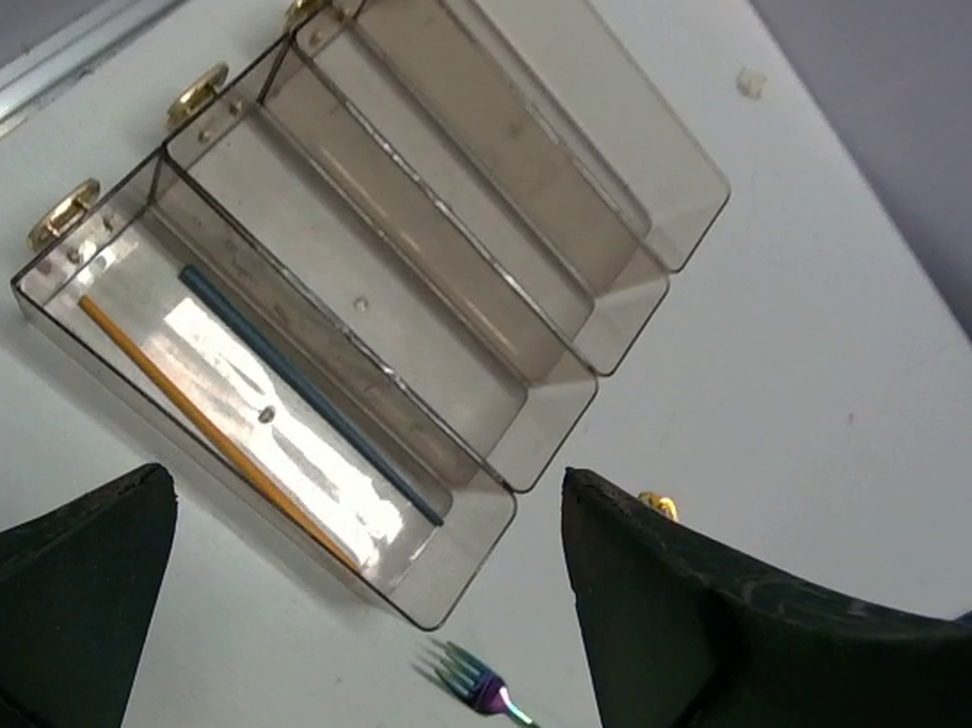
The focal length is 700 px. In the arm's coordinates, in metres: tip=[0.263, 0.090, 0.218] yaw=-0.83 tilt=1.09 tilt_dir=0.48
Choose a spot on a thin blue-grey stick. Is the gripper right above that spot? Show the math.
Thin blue-grey stick: at (192, 277)
Spot straight below the gripper: (187, 495)
Gap right in the image ≈ -0.005 m
Gap up in the image ≈ 0.105 m
Image right, in the arm's axes = (cos(yaw), sin(yaw)) = (cos(-0.83), sin(-0.83)) = (0.675, -0.738)
Image up, in the arm's axes = (-sin(yaw), cos(yaw)) = (0.738, 0.675)
Move = gap right × image right + gap up × image up = -0.005 × (0.675, -0.738) + 0.105 × (0.738, 0.675) = (0.074, 0.075) m
New position = tip + move = (0.263, 0.090) + (0.074, 0.075) = (0.337, 0.165) m
Distance to move = √(0.074² + 0.075²) = 0.105 m
Lined up (within 0.02 m)? 0.105 ≥ 0.02, so no
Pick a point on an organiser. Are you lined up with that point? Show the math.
Organiser: at (365, 286)
Spot straight below the gripper: (187, 495)
Gap right in the image ≈ 0.086 m
Gap up in the image ≈ 0.113 m
Image right, in the arm's axes = (cos(yaw), sin(yaw)) = (cos(-0.83), sin(-0.83)) = (0.675, -0.738)
Image up, in the arm's axes = (-sin(yaw), cos(yaw)) = (0.738, 0.675)
Move = gap right × image right + gap up × image up = 0.086 × (0.675, -0.738) + 0.113 × (0.738, 0.675) = (0.141, 0.013) m
New position = tip + move = (0.263, 0.090) + (0.141, 0.013) = (0.404, 0.103) m
Distance to move = √(0.141² + 0.013²) = 0.142 m
Lined up (within 0.02 m)? 0.142 ≥ 0.02, so no
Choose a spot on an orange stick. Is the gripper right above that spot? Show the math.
Orange stick: at (157, 375)
Spot straight below the gripper: (187, 495)
Gap right in the image ≈ -0.018 m
Gap up in the image ≈ 0.056 m
Image right, in the arm's axes = (cos(yaw), sin(yaw)) = (cos(-0.83), sin(-0.83)) = (0.675, -0.738)
Image up, in the arm's axes = (-sin(yaw), cos(yaw)) = (0.738, 0.675)
Move = gap right × image right + gap up × image up = -0.018 × (0.675, -0.738) + 0.056 × (0.738, 0.675) = (0.029, 0.051) m
New position = tip + move = (0.263, 0.090) + (0.029, 0.051) = (0.292, 0.141) m
Distance to move = √(0.029² + 0.051²) = 0.059 m
Lined up (within 0.02 m)? 0.059 ≥ 0.02, so no
